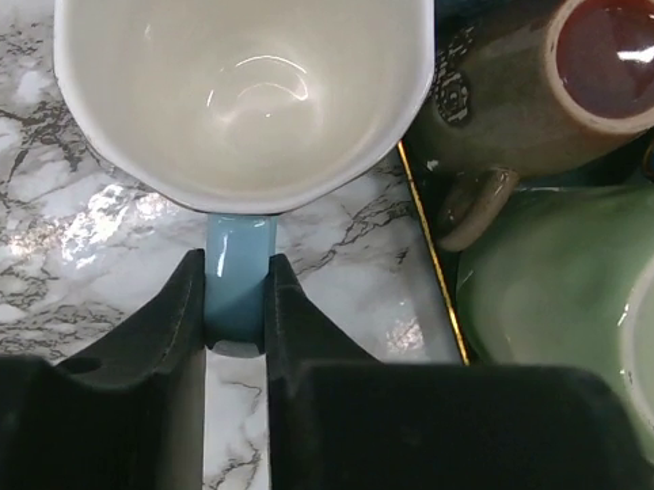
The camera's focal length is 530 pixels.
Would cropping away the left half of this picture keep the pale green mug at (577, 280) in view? yes
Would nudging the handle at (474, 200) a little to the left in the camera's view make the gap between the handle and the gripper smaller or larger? smaller
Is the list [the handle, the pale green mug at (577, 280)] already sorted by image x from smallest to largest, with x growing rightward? yes
